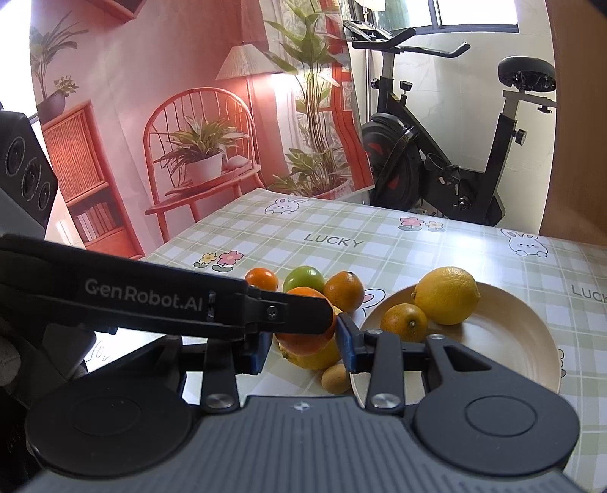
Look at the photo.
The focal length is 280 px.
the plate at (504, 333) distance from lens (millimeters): 218
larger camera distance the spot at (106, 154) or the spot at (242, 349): spot at (106, 154)
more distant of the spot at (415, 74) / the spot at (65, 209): spot at (415, 74)
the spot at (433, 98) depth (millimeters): 1136
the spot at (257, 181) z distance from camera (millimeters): 1064
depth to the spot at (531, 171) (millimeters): 846
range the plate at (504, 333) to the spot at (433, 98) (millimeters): 1309
